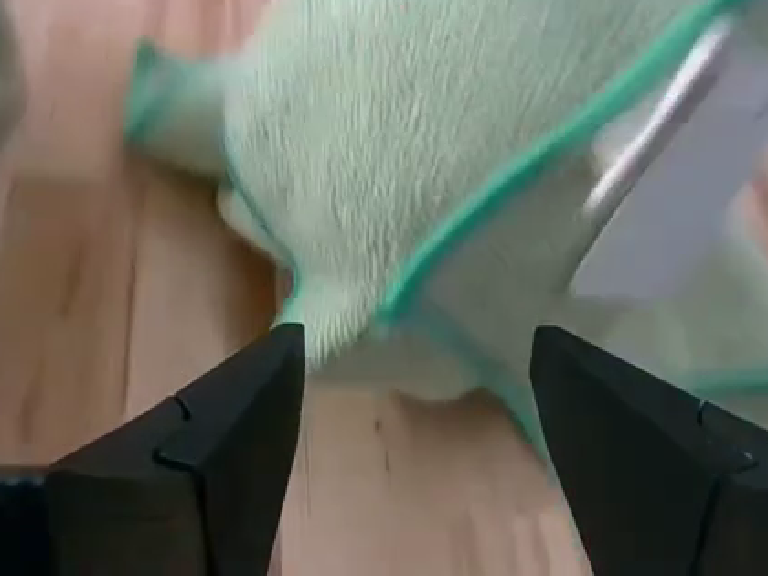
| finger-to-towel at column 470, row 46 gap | 6.3 centimetres |
